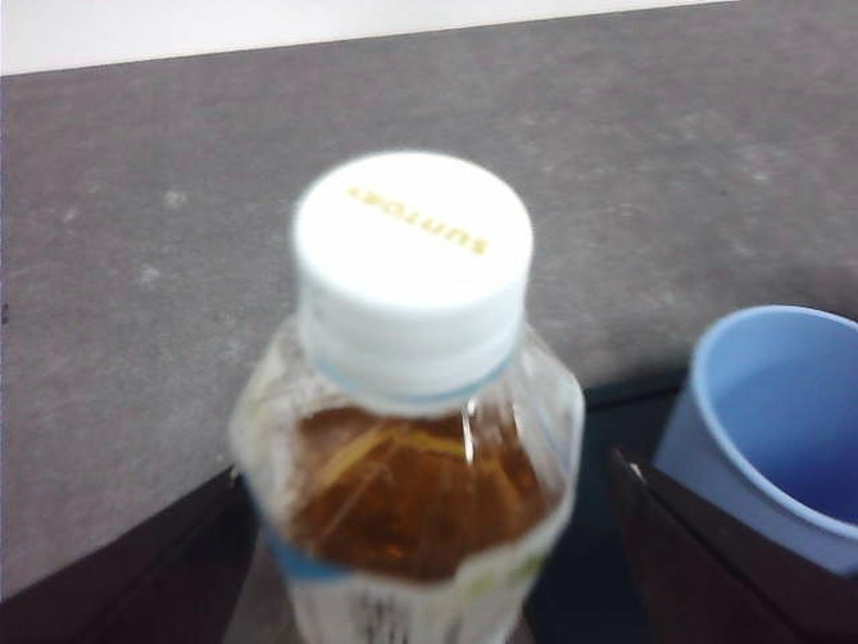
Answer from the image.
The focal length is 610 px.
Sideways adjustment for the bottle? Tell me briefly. 0.006 meters left.
